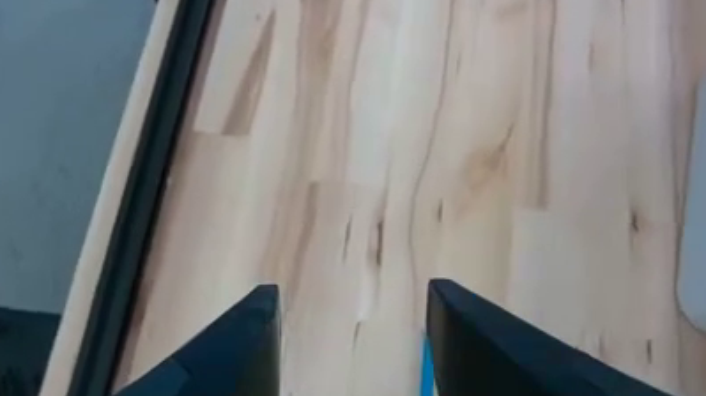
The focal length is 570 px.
| far object pixel column 22, row 331 vs pixel column 561, row 57 | pixel column 22, row 331 |
| sensor-to-pixel column 374, row 43 distance | 41.5 centimeters |
| which nearer pixel column 9, row 69 vs pixel column 499, row 152 | pixel column 499, row 152 |
| farther item, pixel column 644, row 218 vs pixel column 508, row 356 | pixel column 644, row 218 |
| pixel column 561, row 57–pixel column 374, row 43 distance | 12.8 centimeters |
| measured distance pixel column 644, row 218 to pixel column 22, row 331 | 62.0 centimeters |
